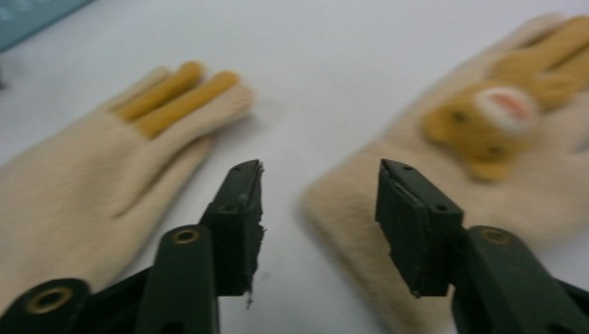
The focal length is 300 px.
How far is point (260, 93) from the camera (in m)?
0.186
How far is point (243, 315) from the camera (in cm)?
12.4
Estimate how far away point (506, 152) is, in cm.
12.3
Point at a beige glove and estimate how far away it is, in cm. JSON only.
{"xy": [90, 185], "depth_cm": 13.8}
